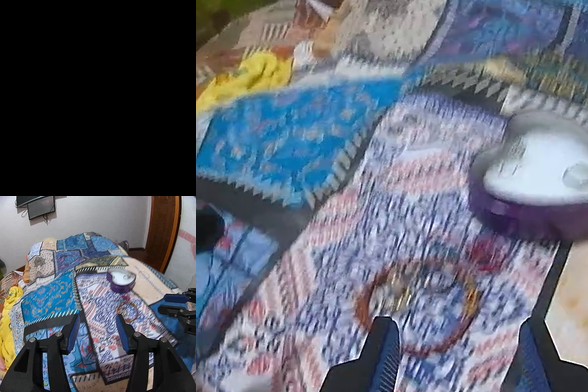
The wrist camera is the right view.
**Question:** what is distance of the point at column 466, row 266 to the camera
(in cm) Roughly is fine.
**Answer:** approx. 23 cm

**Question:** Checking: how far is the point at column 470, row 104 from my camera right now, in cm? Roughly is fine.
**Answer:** approx. 33 cm

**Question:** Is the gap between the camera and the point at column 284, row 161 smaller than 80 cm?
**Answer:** yes

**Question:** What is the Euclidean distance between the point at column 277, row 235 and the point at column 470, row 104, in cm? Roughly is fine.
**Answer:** approx. 18 cm

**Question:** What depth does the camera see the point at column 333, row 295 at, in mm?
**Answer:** approx. 226 mm

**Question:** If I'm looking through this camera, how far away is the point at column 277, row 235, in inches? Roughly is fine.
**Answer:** approx. 11 in

